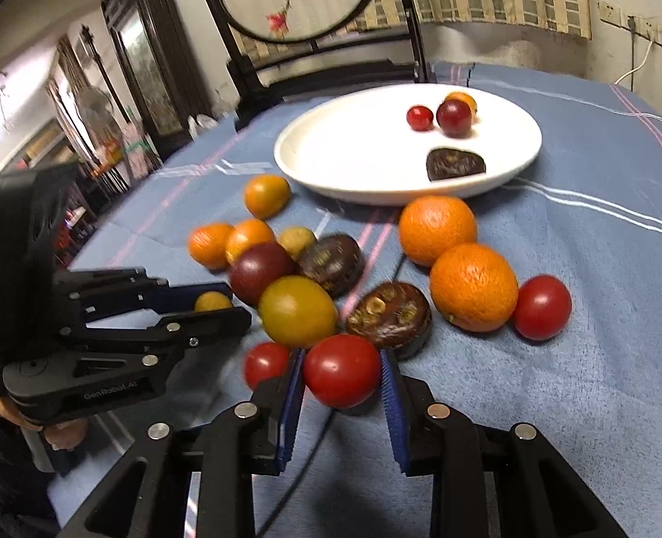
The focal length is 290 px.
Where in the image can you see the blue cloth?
(603, 338)

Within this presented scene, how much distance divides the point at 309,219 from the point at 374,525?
21.0cm

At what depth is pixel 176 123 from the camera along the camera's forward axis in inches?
55.18

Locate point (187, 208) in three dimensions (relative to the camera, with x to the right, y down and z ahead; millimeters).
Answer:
(-177, -76, 326)

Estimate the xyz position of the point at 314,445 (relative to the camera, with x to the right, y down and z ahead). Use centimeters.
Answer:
(-0.8, 8.1, 11.9)

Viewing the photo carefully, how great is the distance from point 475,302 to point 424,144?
0.204 metres

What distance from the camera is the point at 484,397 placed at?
0.109m

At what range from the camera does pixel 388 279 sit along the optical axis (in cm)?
17.0

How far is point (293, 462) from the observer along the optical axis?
4.52 inches

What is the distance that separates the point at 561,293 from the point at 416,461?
10.2cm

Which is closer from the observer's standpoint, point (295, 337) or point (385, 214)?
point (295, 337)

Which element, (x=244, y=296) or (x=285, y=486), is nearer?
(x=285, y=486)

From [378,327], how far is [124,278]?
168 millimetres

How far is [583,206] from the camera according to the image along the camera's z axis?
0.518 feet

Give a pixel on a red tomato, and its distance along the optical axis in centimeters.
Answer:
(341, 370), 10.2 centimeters

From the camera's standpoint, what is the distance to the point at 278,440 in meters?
0.067

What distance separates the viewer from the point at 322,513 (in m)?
0.094

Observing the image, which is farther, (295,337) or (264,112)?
(264,112)

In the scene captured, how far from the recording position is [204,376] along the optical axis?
0.526 ft
